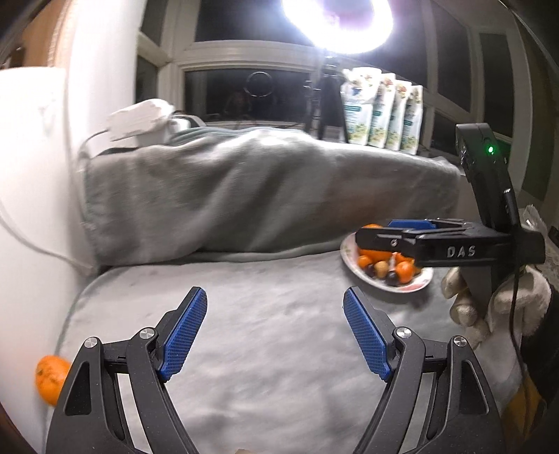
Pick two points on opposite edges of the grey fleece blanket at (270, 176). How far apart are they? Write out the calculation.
True span ≈ 22.4 cm
Edge pixels: (268, 128), (274, 257)
Apparent span = √((274 - 268)² + (257 - 128)²) = 129 px
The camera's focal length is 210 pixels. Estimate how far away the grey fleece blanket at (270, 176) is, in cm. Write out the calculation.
Distance from the camera = focal length · true span / apparent span = 210 · 22.4 / 129 = 36.5 cm
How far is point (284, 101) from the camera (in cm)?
95.9
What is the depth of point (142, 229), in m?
0.308
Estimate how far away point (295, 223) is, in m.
0.363
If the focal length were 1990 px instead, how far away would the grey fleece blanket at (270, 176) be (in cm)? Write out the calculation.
Distance from the camera = focal length · true span / apparent span = 1990 · 22.4 / 129 = 345.6 cm
